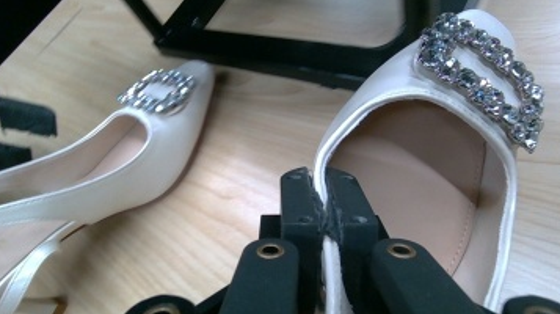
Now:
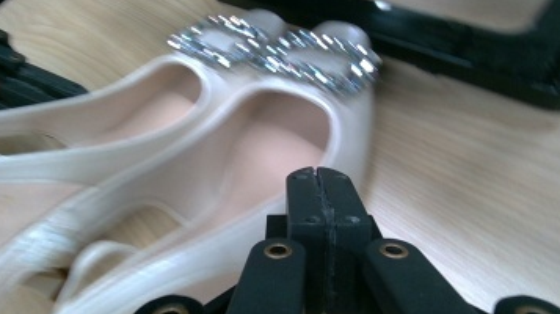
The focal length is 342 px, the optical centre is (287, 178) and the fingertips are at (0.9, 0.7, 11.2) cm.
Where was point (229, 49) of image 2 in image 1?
[166, 97]
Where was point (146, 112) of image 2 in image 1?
[110, 156]
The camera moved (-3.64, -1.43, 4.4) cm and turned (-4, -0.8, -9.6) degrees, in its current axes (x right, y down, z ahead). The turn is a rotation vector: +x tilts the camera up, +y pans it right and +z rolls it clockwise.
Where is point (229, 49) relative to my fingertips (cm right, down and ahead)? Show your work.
Match in image 1: (166, 97)
Lens distortion: small
Corrected for the turn = (166, 97) rotated by (4, 0.8, 9.6) degrees = (186, 53)
Shift in x = 186 - 229 = -43 px
Pixels from centre = 186 - 287 = -101 px
Depth = (focal length * move right - pixels from centre * move ahead) / shift = (342 * (-3.64) - (-101) * 4.4) / (-43) = (-1244.88 - (-444.4)) / (-43) = -800.48 / (-43) = 18.6 cm
Right of the camera = (x - centre x) * depth / focal length = (229 - 287) * 18.6 / 342 = -3.2 cm
Down from the camera = (y - centre y) * depth / focal length = (49 - 178) * 18.6 / 342 = -7.0 cm
Offset = (right, down, depth) - fingertips = (-3.2, -7.0, 18.6) - (0.9, 0.7, 11.2) = (-4.1, -7.7, 7.4) cm
Would the fingertips close on that exact spot? no
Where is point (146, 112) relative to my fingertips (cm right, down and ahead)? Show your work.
Match in image 1: (110, 156)
Lens distortion: small
Corrected for the turn = (110, 156) rotated by (4, 0.8, 9.6) degrees = (122, 103)
Shift in x = 122 - 146 = -24 px
Pixels from centre = 122 - 287 = -165 px
Depth = (focal length * move right - pixels from centre * move ahead) / shift = (342 * (-3.64) - (-165) * 4.4) / (-24) = (-1244.88 - (-726)) / (-24) = -518.88 / (-24) = 21.6 cm
Right of the camera = (x - centre x) * depth / focal length = (146 - 287) * 21.6 / 342 = -8.9 cm
Down from the camera = (y - centre y) * depth / focal length = (112 - 178) * 21.6 / 342 = -4.2 cm
Offset = (right, down, depth) - fingertips = (-8.9, -4.2, 21.6) - (0.9, 0.7, 11.2) = (-9.8, -4.9, 10.4) cm
Would the fingertips close on that exact spot? no
